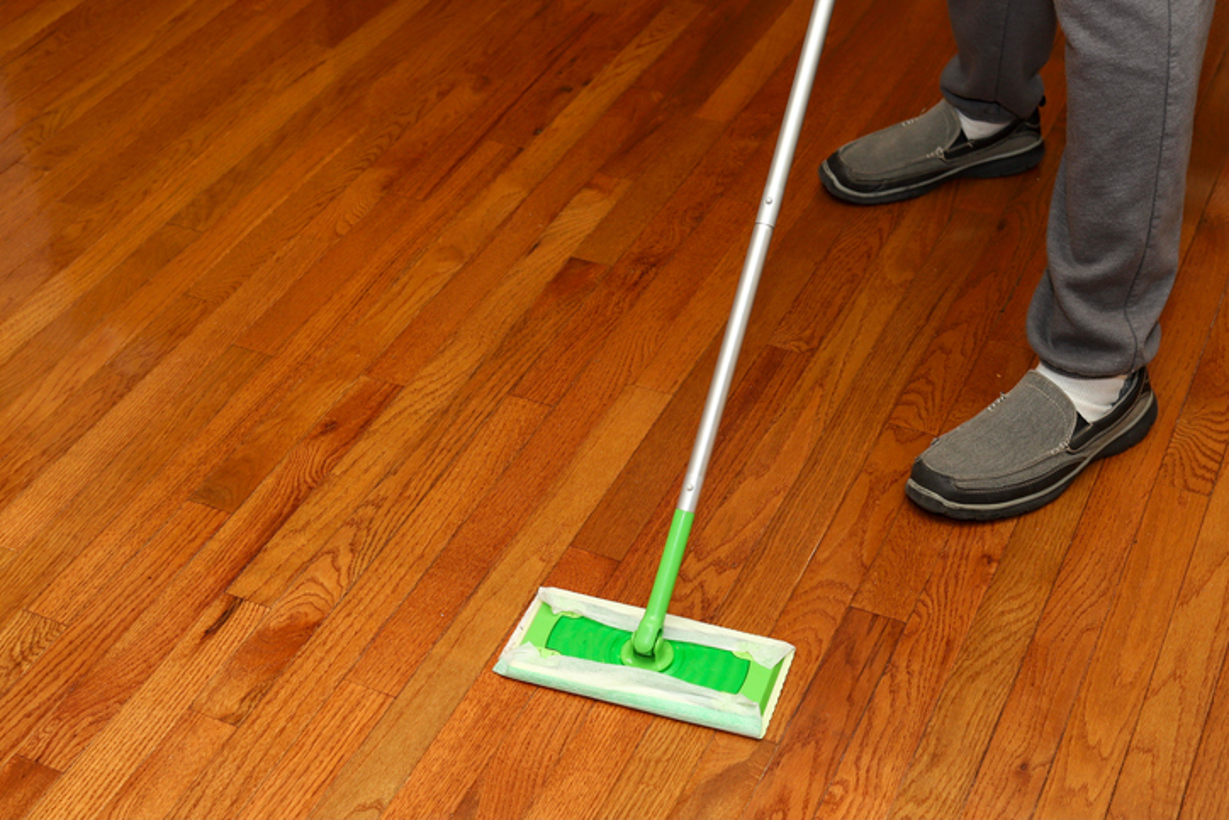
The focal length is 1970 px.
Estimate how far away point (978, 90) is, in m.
2.358
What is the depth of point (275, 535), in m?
1.963
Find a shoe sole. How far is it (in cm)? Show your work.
Position in the image: (1048, 493)
Opposite edges: (922, 508), (1155, 420)
Span in pixels = sqrt((1155 - 922)^2 + (508 - 420)^2) = 249 px
True span ≈ 24.8 cm
Depth = focal length * true span / span in pixels = 1970 * 24.8 / 249 = 196.2 cm
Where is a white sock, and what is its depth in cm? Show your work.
Position in the image: (1087, 391)
Opposite edges: (1038, 370), (1117, 399)
Span in pixels = sqrt((1117 - 1038)^2 + (399 - 370)^2) = 84 px
True span ≈ 8.6 cm
Depth = focal length * true span / span in pixels = 1970 * 8.6 / 84 = 201.7 cm
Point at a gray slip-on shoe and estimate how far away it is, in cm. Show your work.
Position in the image: (1024, 450)
Opposite edges: (909, 496), (1155, 398)
Span in pixels = sqrt((1155 - 909)^2 + (496 - 398)^2) = 265 px
True span ≈ 26.7 cm
Depth = focal length * true span / span in pixels = 1970 * 26.7 / 265 = 198.5 cm
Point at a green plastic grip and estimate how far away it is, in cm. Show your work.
Position in the image: (662, 586)
Opposite edges: (642, 656), (684, 510)
Span in pixels = sqrt((684 - 642)^2 + (656 - 510)^2) = 152 px
True span ≈ 13.8 cm
Depth = focal length * true span / span in pixels = 1970 * 13.8 / 152 = 178.9 cm
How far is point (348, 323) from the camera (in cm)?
222.4
